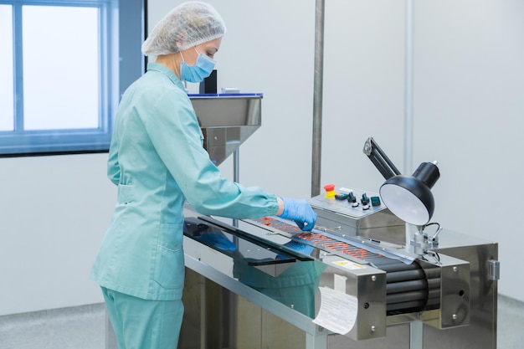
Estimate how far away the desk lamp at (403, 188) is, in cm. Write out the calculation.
Endpoints: (363, 148), (439, 177)
Real size ≈ 18.2 cm
Size in pixels = √((439 − 363)² + (177 − 148)²) = 81 px
Focal length ≈ 700 px
Distance from the camera = focal length × real size / size in pixels = 700 × 18.2 / 81 = 157.3 cm
